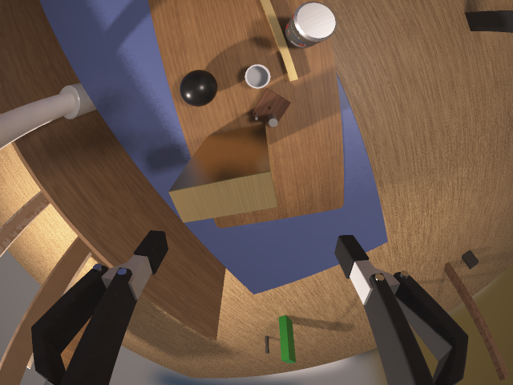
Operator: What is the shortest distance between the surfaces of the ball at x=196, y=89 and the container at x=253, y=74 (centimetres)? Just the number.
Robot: 5.3
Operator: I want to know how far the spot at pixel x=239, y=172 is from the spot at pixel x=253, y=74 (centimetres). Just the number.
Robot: 24.6
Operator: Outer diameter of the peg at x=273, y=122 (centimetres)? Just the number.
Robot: 1.6
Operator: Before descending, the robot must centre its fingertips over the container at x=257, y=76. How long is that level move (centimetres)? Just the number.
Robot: 8.4
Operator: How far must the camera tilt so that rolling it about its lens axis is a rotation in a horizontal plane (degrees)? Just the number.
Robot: 31
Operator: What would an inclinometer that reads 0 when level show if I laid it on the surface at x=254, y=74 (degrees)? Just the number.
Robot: 1
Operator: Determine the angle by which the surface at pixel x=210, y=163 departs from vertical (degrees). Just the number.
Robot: 0
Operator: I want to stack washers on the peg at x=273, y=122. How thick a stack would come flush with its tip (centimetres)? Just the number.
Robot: 5.1
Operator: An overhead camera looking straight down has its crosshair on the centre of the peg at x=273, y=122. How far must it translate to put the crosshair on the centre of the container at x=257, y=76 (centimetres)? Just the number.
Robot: 8.7
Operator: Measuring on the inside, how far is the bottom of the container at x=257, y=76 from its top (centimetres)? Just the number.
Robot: 2.6
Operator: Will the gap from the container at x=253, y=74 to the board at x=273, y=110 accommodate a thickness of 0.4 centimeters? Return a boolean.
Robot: true
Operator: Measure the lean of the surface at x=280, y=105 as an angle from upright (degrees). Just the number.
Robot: 90
